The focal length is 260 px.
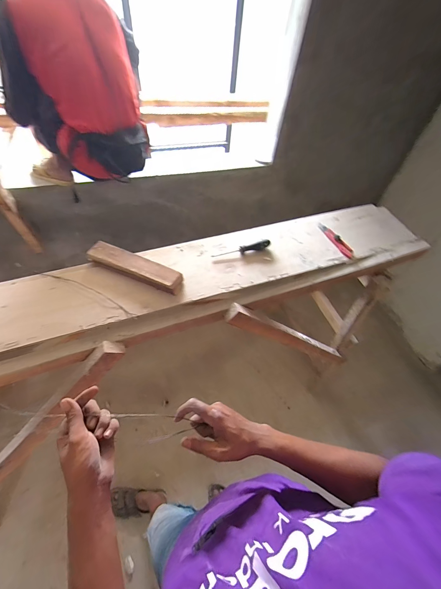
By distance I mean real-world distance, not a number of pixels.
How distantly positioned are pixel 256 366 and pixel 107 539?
1229 mm

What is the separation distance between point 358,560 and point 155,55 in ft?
6.239

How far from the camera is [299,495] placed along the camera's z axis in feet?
1.428

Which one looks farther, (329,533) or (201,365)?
(201,365)

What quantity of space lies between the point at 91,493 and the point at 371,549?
1.059 feet

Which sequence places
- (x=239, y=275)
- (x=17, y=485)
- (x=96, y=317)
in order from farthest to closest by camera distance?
(x=17, y=485), (x=239, y=275), (x=96, y=317)

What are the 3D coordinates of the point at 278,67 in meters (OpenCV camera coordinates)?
(0.237, -0.920, 1.071)

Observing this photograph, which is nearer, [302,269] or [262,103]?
[302,269]

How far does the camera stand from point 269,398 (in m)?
1.512

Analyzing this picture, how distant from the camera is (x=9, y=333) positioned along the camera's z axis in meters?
0.619

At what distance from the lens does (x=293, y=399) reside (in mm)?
1505

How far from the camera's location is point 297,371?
1.491 m

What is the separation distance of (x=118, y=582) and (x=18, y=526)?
4.054 feet

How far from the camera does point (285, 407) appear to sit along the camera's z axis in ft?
4.968

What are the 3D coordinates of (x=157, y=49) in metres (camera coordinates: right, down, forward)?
(-0.322, -1.252, 1.352)

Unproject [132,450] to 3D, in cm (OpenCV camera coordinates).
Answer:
(-43.8, 77.7, 131.3)

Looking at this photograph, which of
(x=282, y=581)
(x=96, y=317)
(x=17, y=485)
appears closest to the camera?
(x=282, y=581)

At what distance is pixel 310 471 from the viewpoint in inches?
16.93

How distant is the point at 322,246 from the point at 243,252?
0.275m

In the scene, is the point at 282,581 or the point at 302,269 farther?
the point at 302,269

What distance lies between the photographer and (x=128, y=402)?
1365 millimetres

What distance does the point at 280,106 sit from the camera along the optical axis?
3.646 ft

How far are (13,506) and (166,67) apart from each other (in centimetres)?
220.5
